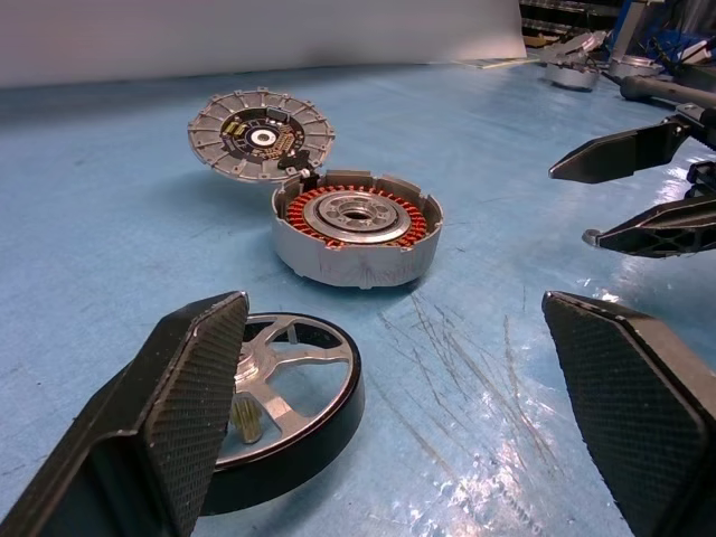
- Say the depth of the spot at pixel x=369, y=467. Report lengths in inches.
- 5.9 inches
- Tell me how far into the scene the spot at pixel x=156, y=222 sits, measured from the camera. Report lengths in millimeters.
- 267 millimeters
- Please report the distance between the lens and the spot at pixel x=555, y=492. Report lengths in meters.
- 0.149 meters
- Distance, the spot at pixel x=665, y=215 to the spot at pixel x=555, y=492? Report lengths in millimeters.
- 135 millimeters
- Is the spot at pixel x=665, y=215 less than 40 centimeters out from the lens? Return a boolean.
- true
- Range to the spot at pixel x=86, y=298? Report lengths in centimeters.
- 20.5 centimeters
